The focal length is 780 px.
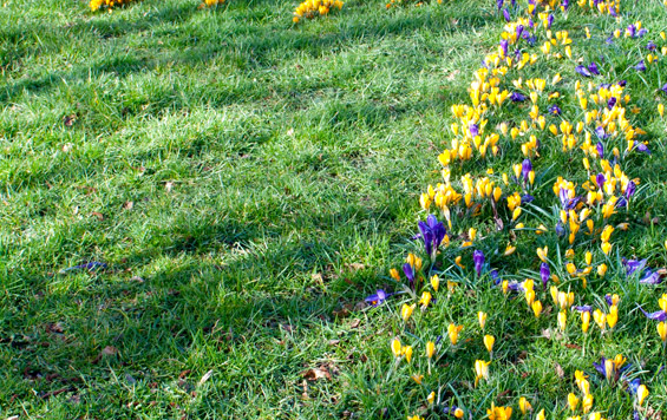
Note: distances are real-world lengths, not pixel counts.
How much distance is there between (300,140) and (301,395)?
232 cm

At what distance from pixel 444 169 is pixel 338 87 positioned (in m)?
1.74

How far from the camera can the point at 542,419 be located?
292 cm

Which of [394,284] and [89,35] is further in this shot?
[89,35]

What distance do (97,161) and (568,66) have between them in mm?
3633

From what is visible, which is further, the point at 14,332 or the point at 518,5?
the point at 518,5

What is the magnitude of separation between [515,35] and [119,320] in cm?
423

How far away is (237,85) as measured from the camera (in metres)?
6.09

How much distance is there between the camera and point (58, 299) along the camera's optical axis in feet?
13.1

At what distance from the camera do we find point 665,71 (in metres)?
5.78

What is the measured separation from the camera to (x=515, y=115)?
5550 mm

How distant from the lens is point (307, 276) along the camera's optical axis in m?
4.10

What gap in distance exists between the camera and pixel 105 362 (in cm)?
361

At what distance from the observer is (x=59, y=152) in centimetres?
527

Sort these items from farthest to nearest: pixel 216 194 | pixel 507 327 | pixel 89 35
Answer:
pixel 89 35 → pixel 216 194 → pixel 507 327

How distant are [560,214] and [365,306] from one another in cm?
119

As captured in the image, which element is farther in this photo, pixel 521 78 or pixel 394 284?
pixel 521 78

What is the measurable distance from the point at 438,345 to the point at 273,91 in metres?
3.17

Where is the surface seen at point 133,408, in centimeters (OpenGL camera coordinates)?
(-84, -85, -336)

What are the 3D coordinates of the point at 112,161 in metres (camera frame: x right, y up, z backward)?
(-1.43, 0.32, -5.21)

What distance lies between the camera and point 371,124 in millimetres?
5613

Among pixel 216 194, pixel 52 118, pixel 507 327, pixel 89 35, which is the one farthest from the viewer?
pixel 89 35

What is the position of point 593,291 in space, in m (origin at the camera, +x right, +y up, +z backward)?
(1.28, -0.40, -3.72)
